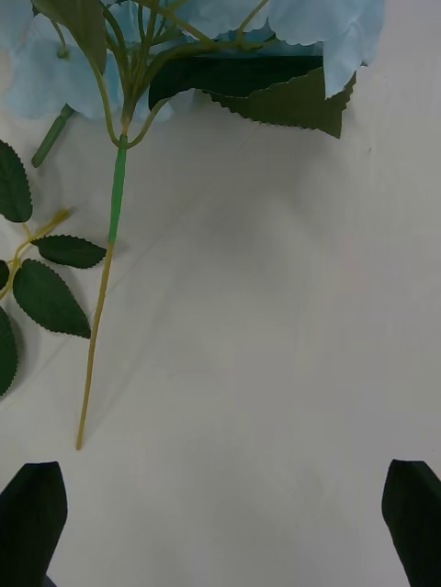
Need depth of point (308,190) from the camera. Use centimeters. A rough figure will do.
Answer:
18 centimeters.
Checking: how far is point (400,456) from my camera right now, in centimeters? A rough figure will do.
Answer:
18 centimeters.
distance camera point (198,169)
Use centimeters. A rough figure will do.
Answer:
19 centimeters.
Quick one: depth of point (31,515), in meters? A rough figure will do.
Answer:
0.08 meters.
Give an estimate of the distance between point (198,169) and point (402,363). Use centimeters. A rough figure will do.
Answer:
15 centimeters.
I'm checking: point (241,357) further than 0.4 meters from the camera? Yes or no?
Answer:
No.
